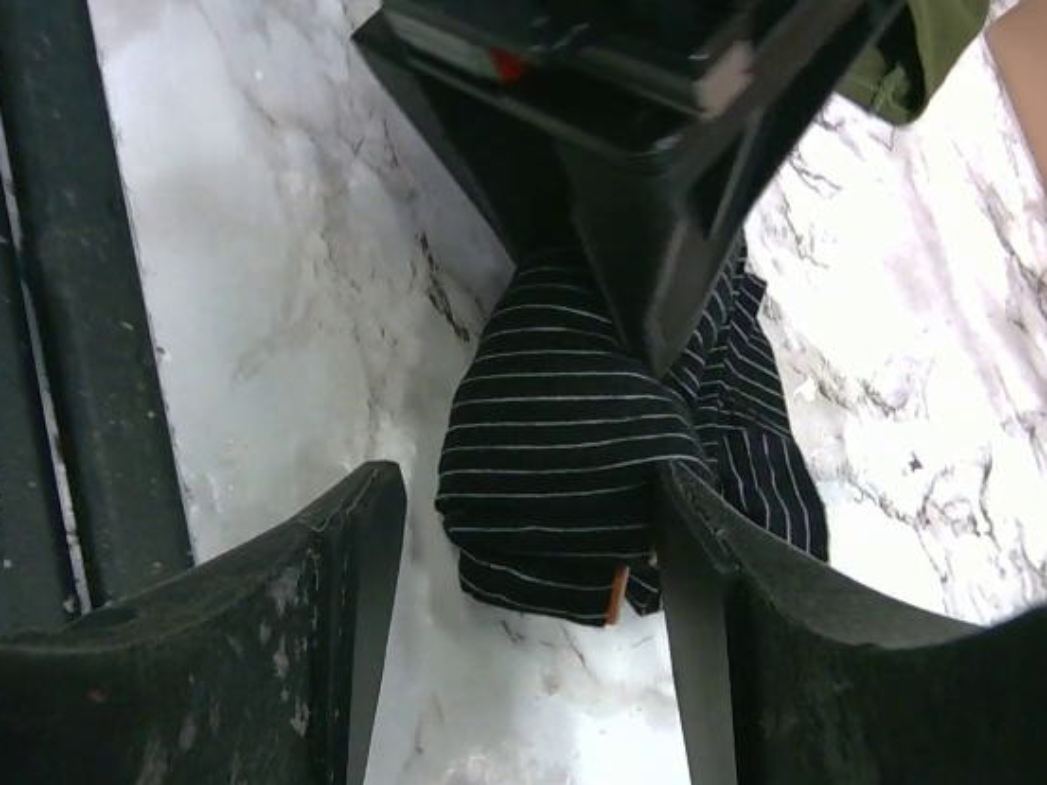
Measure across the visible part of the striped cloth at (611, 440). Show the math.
True size ≈ 8.7 cm
Opposite edges: (562, 249), (656, 610)
Apparent size = √((656 − 562)² + (610 − 249)²) = 373 px
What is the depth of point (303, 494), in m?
0.168
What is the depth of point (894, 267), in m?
0.259
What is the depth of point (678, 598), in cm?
11.8
